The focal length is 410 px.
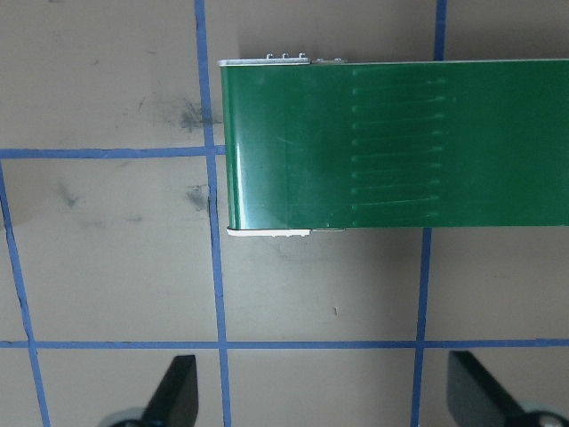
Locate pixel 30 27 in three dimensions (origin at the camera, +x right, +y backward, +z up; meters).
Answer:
(-0.269, -0.427, 0.194)

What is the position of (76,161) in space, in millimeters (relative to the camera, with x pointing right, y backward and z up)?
(-237, -459, 57)

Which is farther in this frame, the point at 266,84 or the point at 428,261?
the point at 428,261

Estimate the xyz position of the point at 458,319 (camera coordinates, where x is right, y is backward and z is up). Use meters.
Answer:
(0.202, -0.488, -0.127)

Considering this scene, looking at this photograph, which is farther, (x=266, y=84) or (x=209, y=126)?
(x=209, y=126)

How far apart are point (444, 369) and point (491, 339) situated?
6.6 cm

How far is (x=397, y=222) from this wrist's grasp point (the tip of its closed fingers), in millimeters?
249

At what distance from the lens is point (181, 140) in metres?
0.449

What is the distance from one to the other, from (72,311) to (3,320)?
9.2cm

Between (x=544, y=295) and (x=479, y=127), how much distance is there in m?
0.240

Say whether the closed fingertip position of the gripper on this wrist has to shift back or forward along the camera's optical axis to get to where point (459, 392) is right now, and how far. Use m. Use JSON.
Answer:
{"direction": "back", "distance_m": 0.024}

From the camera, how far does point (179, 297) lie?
0.494 meters

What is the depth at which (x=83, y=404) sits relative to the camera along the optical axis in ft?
1.754

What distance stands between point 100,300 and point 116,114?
0.731 ft

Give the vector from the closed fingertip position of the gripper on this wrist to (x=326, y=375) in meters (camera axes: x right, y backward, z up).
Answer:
(0.036, -0.351, -0.145)

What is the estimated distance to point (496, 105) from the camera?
36.4 cm

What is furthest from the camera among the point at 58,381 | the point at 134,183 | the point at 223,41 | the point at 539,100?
the point at 58,381

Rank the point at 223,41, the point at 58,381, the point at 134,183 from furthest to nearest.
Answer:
the point at 58,381 → the point at 134,183 → the point at 223,41

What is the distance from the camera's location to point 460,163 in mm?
376

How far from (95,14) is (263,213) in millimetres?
271

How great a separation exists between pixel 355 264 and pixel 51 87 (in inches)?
15.22

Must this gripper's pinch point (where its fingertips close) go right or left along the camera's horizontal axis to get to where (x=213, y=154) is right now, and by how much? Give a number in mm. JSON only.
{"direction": "left", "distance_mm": 94}

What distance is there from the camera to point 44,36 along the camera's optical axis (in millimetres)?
428

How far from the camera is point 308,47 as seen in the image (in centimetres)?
42.3

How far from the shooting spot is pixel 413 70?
0.360 m

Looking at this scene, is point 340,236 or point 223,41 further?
point 340,236

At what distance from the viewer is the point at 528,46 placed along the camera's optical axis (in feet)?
1.363
